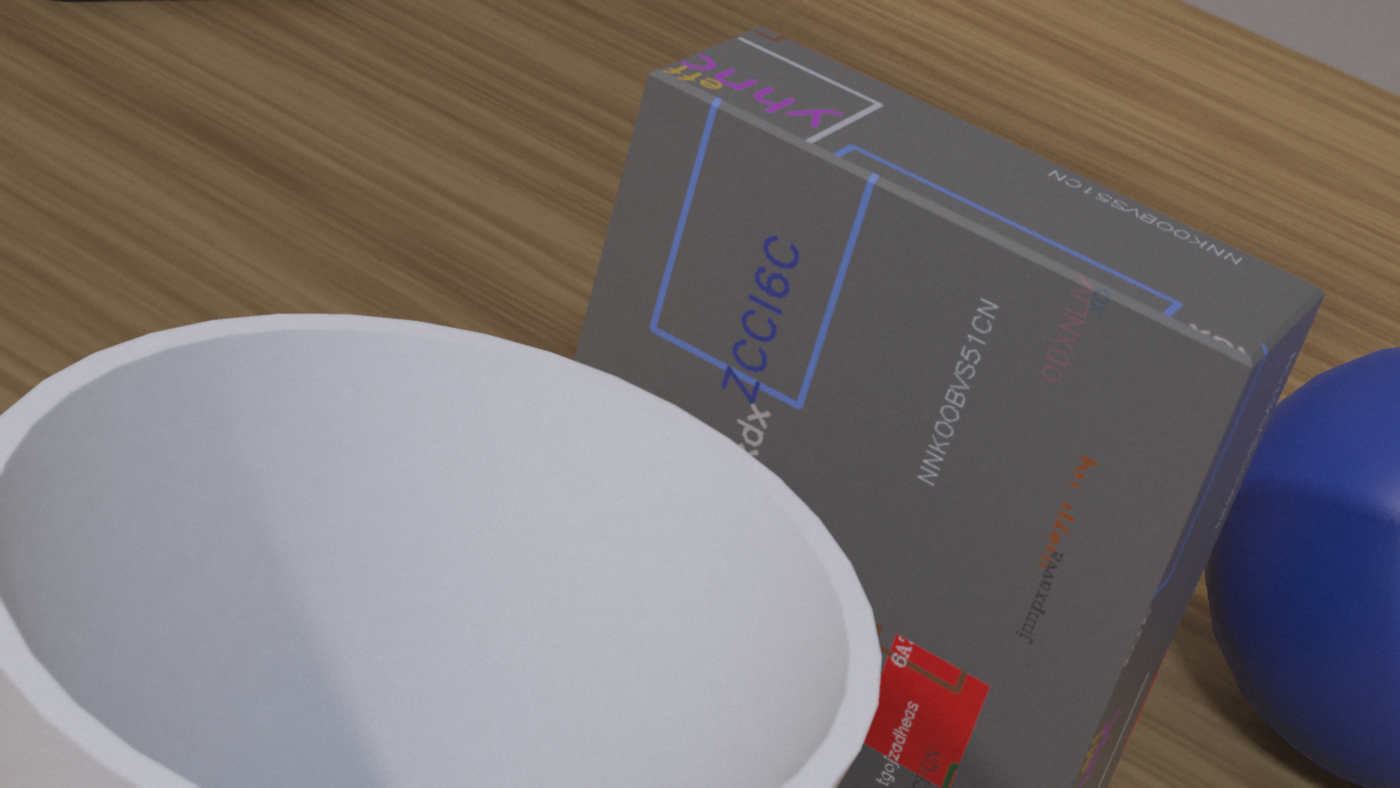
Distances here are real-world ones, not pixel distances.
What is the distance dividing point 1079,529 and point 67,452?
0.374 ft

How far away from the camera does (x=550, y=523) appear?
0.253 metres

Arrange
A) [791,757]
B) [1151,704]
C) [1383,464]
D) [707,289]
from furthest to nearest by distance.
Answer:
1. [1151,704]
2. [1383,464]
3. [707,289]
4. [791,757]

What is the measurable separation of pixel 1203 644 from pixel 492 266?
141 mm

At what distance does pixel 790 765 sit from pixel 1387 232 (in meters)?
0.363

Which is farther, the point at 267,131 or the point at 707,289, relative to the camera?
the point at 267,131

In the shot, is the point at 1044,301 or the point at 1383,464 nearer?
the point at 1044,301

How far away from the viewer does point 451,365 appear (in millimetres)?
249

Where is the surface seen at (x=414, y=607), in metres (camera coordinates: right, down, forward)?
(-0.031, 0.023, 0.259)

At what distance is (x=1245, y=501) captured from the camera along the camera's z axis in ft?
1.104

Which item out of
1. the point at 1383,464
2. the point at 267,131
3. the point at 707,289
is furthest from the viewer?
the point at 267,131

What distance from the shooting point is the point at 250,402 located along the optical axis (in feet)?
0.796

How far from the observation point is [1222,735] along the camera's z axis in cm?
35.6

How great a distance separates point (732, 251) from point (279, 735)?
0.077 m

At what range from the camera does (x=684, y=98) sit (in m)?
0.279

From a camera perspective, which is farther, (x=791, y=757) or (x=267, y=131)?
(x=267, y=131)

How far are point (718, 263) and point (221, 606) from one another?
0.241ft

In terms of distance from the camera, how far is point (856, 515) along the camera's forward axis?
286 millimetres

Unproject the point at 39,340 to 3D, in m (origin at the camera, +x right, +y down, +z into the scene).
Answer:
(-0.103, -0.008, 0.367)

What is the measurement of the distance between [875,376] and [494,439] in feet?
0.166

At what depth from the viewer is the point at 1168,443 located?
26.1 centimetres

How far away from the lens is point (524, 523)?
25.4 centimetres

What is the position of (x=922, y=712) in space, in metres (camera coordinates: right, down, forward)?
(0.027, 0.039, 0.291)
